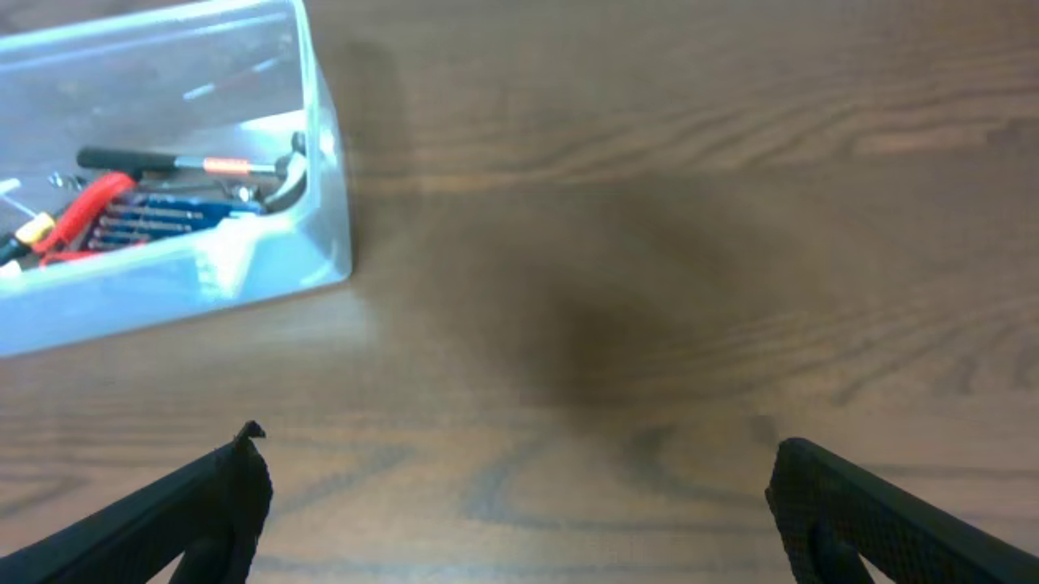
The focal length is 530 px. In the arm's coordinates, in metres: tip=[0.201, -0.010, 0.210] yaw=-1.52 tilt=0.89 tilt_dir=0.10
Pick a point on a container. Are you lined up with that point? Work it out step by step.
Container: pixel (185, 80)
Going straight down, the gripper lands at: (535, 528)
Error right in the picture: about -0.243 m
Error up in the picture: about 0.283 m
Picture right, in the arm's axes = (cos(yaw), sin(yaw)) = (cos(-1.52), sin(-1.52)) = (0.051, -0.999)
Picture up, in the arm's axes = (-sin(yaw), cos(yaw)) = (0.999, 0.051)
Move = error right * picture right + error up * picture up = -0.243 * (0.051, -0.999) + 0.283 * (0.999, 0.051) = (0.270, 0.257) m
Goal = tip + move = (0.201, -0.010) + (0.270, 0.257) = (0.471, 0.247) m
Distance to move = sqrt(0.270^2 + 0.257^2) = 0.373 m
Lined up (within 0.02 m)? 0.373 >= 0.02, so no
